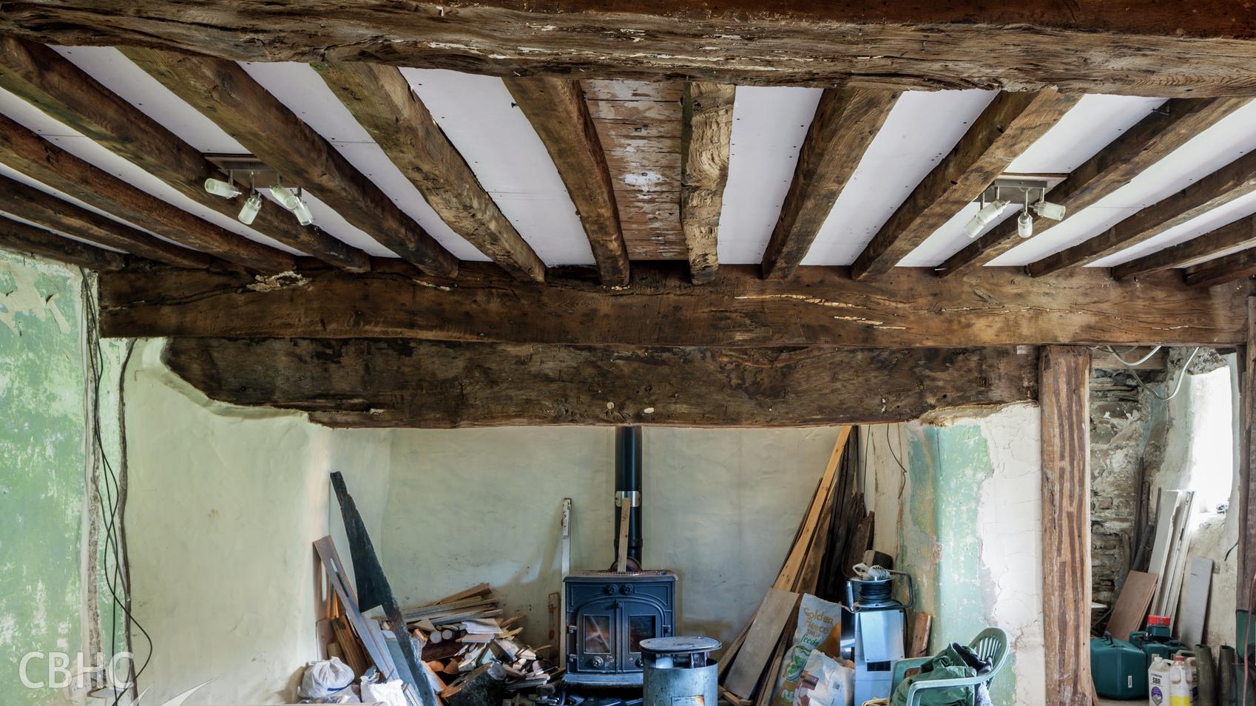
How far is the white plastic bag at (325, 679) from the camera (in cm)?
464.8
